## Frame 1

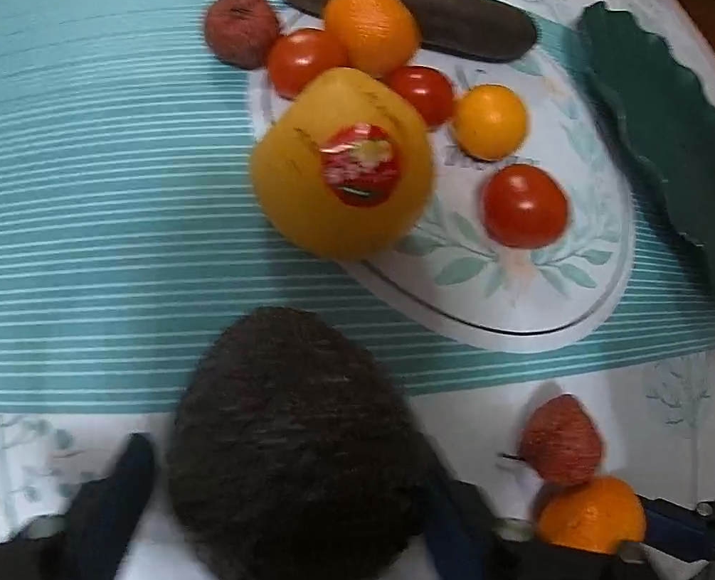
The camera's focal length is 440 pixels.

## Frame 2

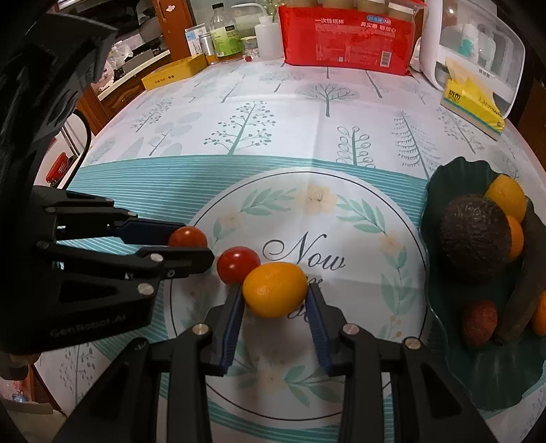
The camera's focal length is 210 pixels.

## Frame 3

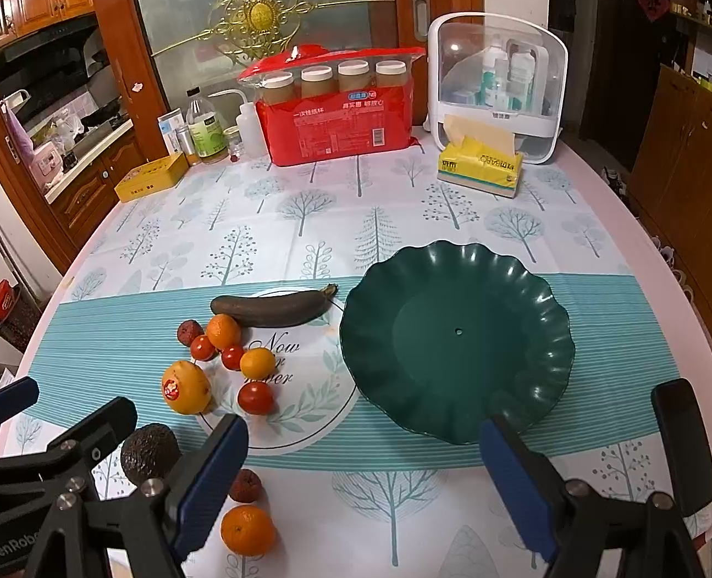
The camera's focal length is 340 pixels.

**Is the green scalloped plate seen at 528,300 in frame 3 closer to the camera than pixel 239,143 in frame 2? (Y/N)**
N

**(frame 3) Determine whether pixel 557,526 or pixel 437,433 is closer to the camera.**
pixel 557,526

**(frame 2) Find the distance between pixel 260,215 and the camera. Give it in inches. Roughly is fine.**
about 7 inches

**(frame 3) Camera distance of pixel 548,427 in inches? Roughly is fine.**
about 10 inches

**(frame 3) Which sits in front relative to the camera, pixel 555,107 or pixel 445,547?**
pixel 445,547

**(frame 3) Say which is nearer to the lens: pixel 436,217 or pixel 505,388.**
pixel 505,388

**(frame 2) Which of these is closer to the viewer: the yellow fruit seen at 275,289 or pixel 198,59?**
the yellow fruit seen at 275,289

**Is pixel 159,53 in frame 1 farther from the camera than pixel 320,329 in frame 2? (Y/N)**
Y

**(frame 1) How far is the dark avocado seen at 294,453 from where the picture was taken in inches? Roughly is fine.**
about 3 inches

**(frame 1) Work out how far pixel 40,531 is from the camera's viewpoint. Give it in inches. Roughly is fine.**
about 2 inches

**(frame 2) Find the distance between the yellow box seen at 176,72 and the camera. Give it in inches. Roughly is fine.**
about 17 inches

